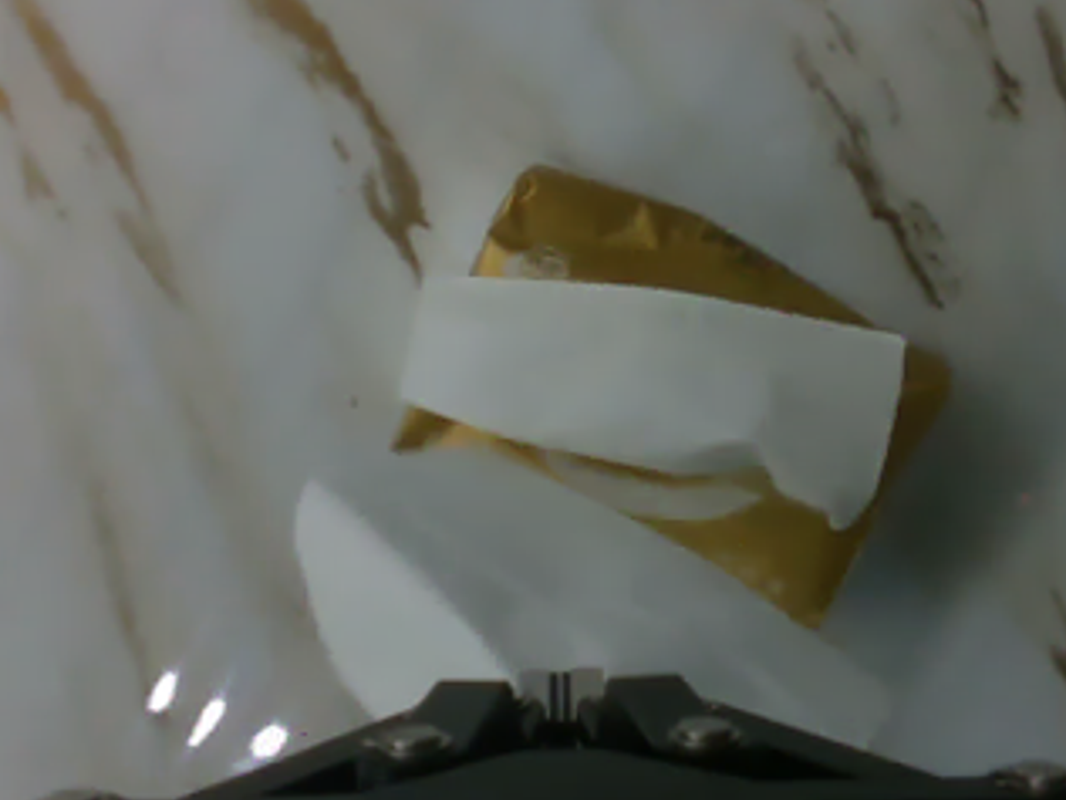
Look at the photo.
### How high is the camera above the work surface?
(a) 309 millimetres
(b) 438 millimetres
(b) 438 millimetres

